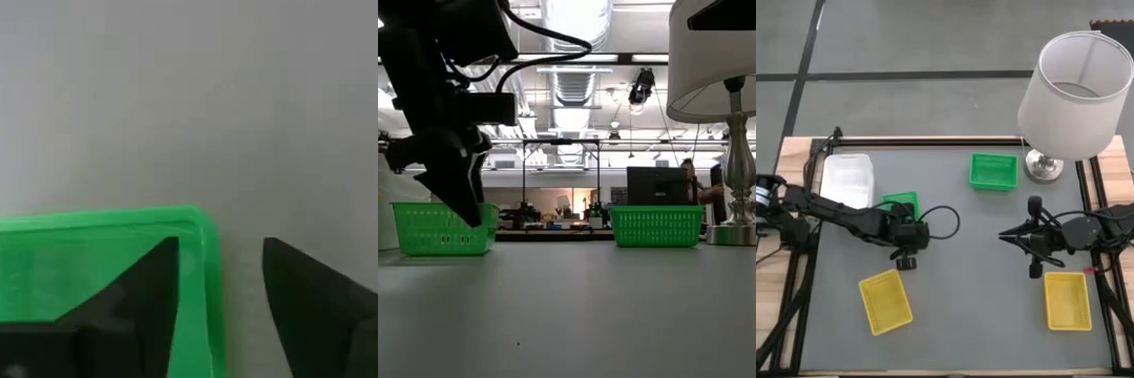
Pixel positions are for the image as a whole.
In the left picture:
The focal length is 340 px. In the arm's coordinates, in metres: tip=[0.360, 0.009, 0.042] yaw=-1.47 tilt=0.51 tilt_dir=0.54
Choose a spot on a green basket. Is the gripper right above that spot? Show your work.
Green basket: at (9, 262)
Where the gripper would land: (237, 244)
Error right in the image ≈ -0.111 m
Error up in the image ≈ -0.009 m
Image right, in the arm's axes = (cos(yaw), sin(yaw)) = (cos(-1.47), sin(-1.47)) = (0.101, -0.995)
Image up, in the arm's axes = (-sin(yaw), cos(yaw)) = (0.995, 0.101)
Move = error right × image right + error up × image up = -0.111 × (0.101, -0.995) + (-0.009) × (0.995, 0.101) = (-0.020, 0.110) m
Goal = tip + move = (0.360, 0.009) + (-0.020, 0.110) = (0.340, 0.119) m
Distance to move = √((-0.020)² + 0.110²) = 0.112 m
Lined up (within 0.02 m)? 0.112 ≥ 0.02, so no
